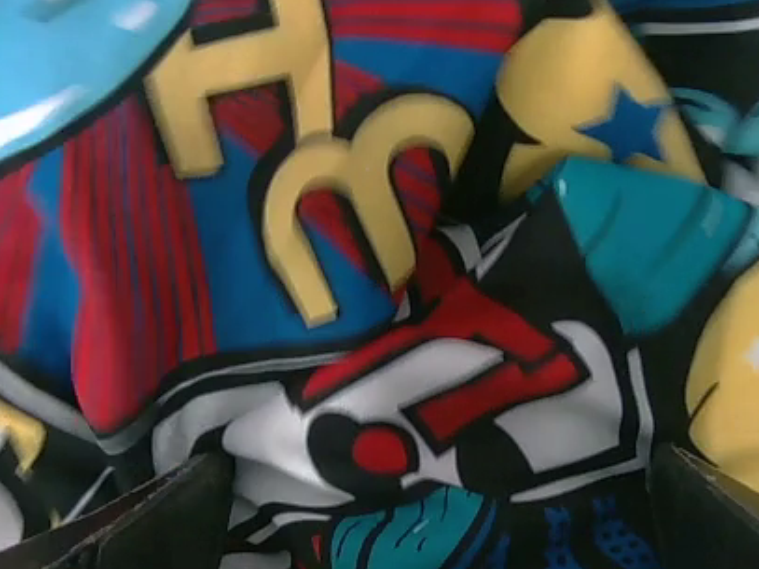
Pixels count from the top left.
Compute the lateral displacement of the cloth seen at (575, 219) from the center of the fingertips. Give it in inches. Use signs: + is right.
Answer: +1.0
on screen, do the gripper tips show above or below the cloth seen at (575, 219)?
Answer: below
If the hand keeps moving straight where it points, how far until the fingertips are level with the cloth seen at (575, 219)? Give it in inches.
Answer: 0.9
